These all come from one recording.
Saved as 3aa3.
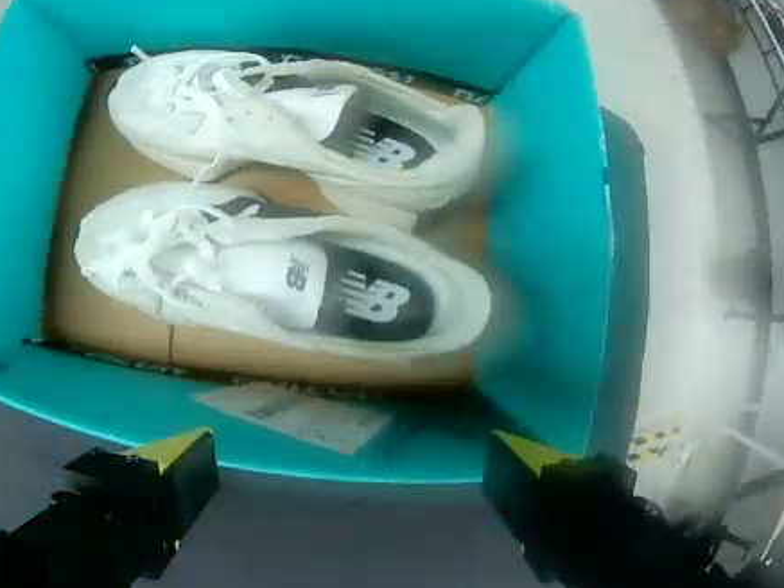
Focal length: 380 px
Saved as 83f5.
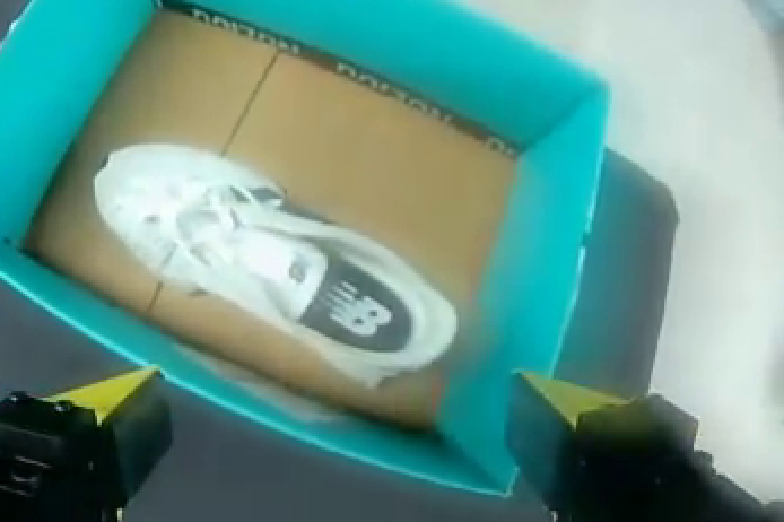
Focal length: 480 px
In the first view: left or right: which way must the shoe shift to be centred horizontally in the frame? right
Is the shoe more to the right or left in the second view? left
